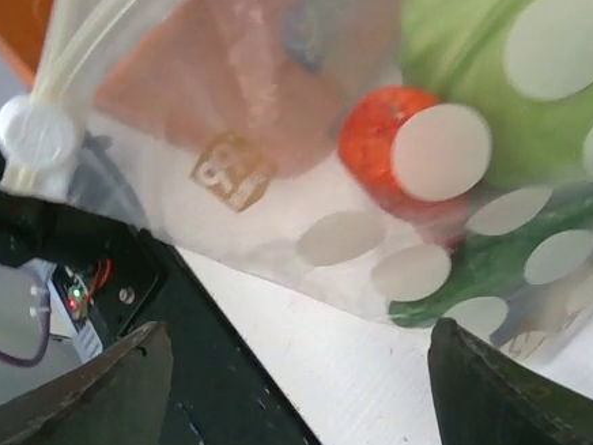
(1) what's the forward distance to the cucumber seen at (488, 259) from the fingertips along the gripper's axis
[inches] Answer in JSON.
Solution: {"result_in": 1.4}
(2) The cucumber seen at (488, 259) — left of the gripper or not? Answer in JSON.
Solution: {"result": false}
